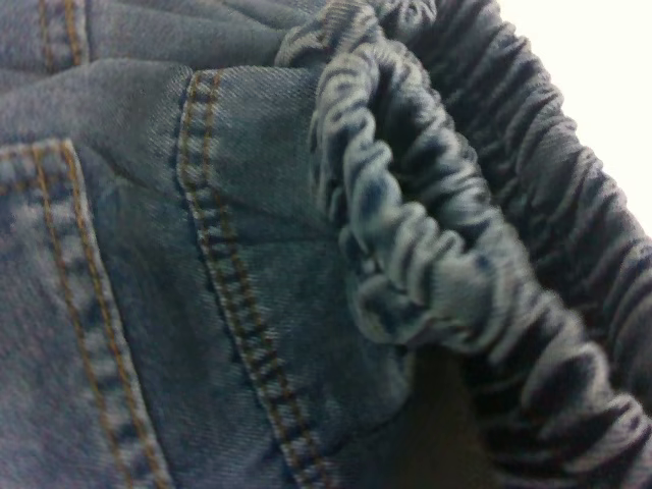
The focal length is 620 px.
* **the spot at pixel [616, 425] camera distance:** 4 in
